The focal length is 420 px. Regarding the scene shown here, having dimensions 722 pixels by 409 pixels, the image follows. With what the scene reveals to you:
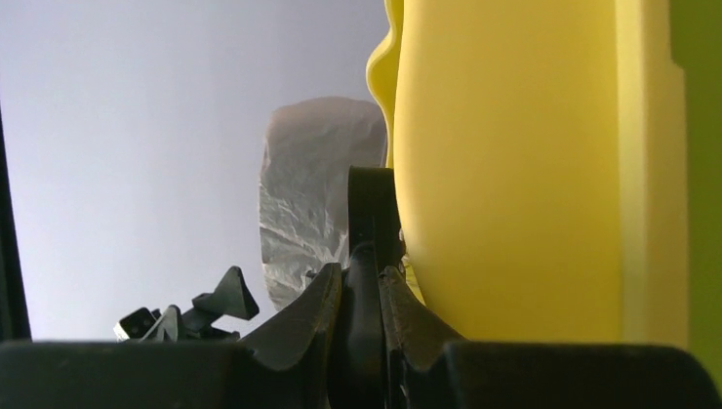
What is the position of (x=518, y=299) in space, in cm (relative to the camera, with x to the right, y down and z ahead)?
(4.4, 2.7, 11.7)

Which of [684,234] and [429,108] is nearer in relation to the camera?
[684,234]

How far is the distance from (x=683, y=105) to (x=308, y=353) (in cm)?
10.4

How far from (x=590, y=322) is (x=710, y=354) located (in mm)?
33

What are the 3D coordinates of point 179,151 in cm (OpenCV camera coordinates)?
(-37.2, -10.7, 87.1)

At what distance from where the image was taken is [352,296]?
124 mm

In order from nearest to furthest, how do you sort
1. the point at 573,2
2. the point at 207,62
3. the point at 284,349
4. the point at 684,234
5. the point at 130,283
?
the point at 284,349 → the point at 684,234 → the point at 573,2 → the point at 207,62 → the point at 130,283

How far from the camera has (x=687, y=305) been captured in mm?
98

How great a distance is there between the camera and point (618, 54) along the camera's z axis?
0.114 m

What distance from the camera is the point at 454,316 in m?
0.123

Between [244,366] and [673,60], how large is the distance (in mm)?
119

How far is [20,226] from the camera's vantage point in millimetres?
907

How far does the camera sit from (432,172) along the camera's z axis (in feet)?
0.409

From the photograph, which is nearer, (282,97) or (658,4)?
(658,4)

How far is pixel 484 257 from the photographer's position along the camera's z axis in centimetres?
12.0

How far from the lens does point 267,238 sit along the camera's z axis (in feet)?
1.304

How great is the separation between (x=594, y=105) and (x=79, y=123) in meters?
1.000

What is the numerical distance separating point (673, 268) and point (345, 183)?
29.4cm

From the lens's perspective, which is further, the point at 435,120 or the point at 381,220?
the point at 381,220

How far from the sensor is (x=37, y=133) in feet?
2.877

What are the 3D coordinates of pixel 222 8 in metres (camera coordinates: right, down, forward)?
(-0.267, -0.379, 0.831)

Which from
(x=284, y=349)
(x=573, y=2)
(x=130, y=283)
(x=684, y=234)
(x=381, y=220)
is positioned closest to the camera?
(x=284, y=349)

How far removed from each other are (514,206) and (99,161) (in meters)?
0.965
